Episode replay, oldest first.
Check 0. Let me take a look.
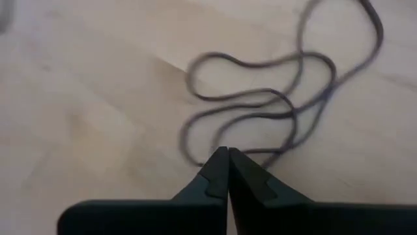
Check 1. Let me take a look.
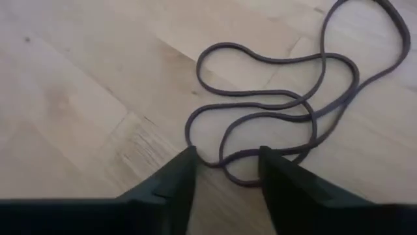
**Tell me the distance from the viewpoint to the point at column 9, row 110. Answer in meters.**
Approx. 0.120 metres.

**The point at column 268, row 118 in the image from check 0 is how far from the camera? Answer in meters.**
Approx. 0.122 metres.

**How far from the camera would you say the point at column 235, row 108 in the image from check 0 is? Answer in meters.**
Approx. 0.129 metres.

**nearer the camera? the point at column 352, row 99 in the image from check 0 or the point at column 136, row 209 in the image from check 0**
The point at column 136, row 209 in the image from check 0.

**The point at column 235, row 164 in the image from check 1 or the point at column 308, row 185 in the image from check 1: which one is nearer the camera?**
The point at column 308, row 185 in the image from check 1.

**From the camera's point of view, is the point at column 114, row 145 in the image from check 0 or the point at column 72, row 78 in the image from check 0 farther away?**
The point at column 72, row 78 in the image from check 0.

